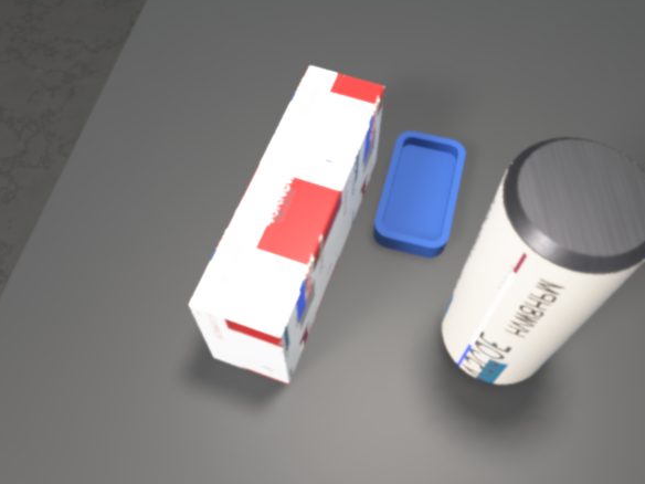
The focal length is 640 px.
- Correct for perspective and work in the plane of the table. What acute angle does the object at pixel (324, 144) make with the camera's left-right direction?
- 70°
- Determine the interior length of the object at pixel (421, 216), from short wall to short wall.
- 0.065 meters
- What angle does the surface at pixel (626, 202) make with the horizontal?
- 0°
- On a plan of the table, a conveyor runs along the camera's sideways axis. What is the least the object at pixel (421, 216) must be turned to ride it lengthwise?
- 74°
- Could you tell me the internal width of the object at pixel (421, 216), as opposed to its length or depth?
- 0.032 meters
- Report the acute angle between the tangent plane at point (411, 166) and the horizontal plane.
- 0°
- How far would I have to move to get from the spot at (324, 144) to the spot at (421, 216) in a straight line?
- 0.085 meters
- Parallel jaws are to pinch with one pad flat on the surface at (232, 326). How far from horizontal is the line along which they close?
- 0°
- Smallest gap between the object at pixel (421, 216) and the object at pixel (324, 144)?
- 0.009 meters
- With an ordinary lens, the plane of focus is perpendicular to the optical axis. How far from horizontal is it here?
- 28°
